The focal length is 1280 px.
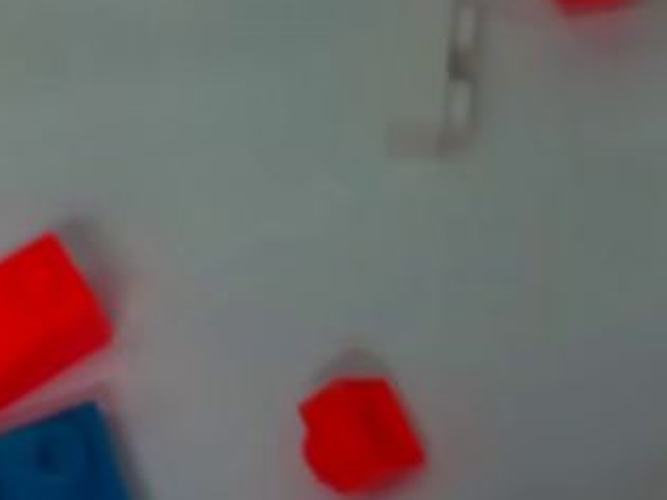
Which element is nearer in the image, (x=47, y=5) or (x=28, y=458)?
(x=28, y=458)

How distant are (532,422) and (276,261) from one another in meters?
0.050

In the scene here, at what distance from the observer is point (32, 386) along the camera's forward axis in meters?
0.212

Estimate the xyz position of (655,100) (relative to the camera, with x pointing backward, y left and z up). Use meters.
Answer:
(-0.237, -0.058, 0.027)

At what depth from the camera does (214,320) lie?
22.0 cm

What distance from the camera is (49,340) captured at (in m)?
0.203

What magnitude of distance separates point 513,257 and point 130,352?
68 mm

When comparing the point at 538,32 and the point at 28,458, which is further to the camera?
the point at 538,32

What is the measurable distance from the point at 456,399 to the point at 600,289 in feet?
0.104

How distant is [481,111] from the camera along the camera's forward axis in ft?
0.774

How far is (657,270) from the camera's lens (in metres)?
0.225

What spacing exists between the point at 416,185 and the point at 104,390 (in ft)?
0.215

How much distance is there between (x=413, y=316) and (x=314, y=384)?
2.1 cm

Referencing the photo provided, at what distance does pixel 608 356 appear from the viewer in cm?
21.9

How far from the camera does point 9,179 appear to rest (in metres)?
0.229

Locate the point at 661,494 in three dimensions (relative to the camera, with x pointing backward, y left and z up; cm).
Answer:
(-21.0, -5.1, -3.8)

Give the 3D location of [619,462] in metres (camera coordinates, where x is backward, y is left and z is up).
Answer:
(-0.212, -0.045, -0.034)

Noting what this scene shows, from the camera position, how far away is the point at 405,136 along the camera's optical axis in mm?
229

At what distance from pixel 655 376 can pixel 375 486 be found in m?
0.050

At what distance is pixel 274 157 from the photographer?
23.2 cm
